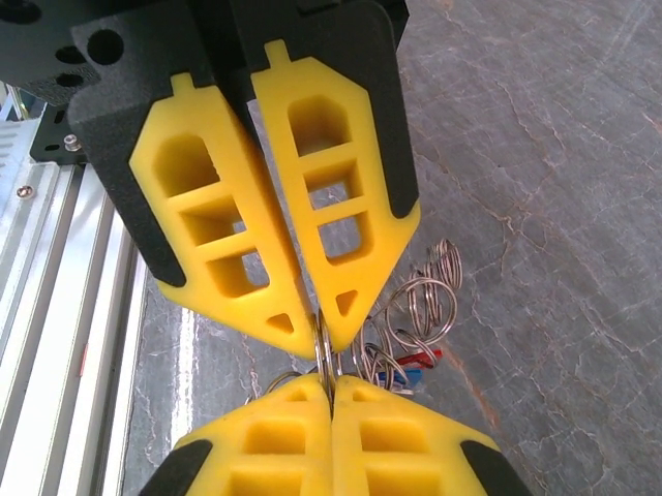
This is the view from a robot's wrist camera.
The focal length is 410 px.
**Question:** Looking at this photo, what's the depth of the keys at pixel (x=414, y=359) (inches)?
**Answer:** 8.5 in.

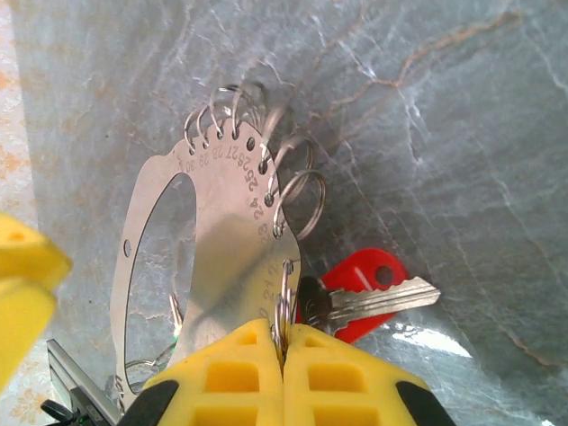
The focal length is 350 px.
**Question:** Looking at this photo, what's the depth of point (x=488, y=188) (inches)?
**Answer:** 3.3 in.

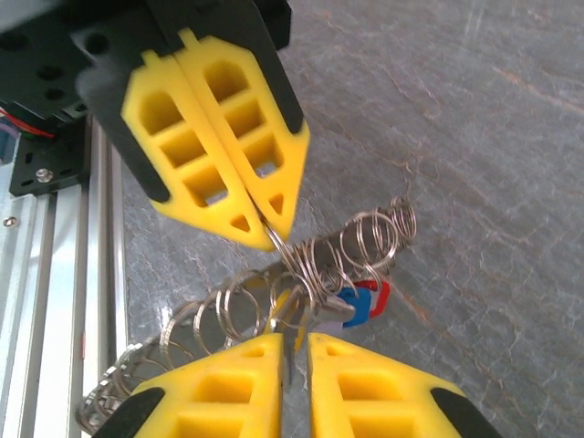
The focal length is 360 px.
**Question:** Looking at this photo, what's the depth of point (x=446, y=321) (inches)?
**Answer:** 9.0 in.

